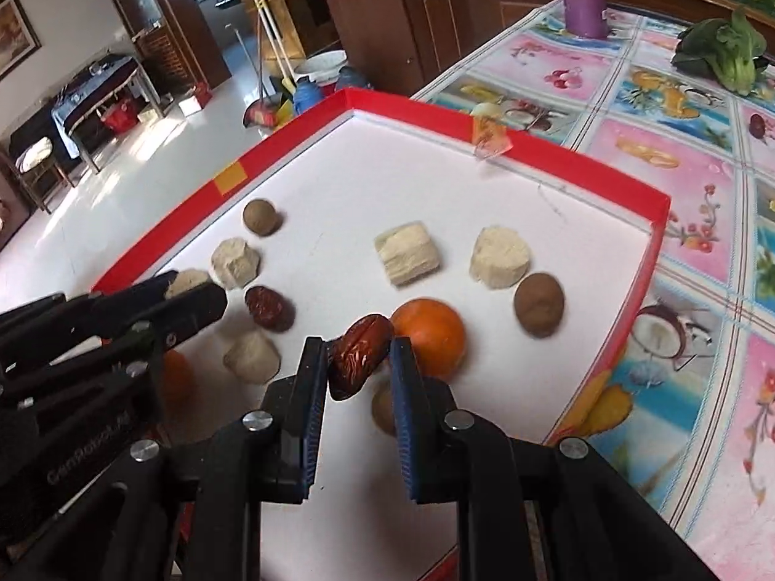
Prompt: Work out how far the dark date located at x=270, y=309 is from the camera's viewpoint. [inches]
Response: 7.1 inches.

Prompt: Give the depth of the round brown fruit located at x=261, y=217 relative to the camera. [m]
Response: 0.231 metres.

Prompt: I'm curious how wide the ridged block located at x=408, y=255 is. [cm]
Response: 2.6 centimetres.

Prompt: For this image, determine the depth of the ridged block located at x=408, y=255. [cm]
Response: 17.2 centimetres.

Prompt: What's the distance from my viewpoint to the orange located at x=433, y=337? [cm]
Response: 13.2 centimetres.

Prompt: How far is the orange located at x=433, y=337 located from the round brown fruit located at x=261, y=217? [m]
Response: 0.141 metres.

